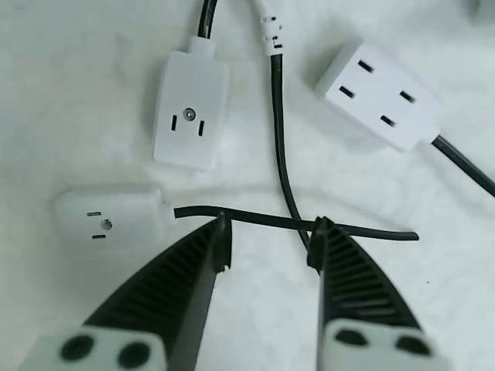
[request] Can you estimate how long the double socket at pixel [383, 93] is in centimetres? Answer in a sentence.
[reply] That's around 5.7 centimetres.
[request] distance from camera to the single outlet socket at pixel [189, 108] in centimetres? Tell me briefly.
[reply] Around 15.2 centimetres.
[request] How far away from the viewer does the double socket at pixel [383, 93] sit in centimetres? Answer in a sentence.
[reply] It's roughly 14.6 centimetres from the lens.
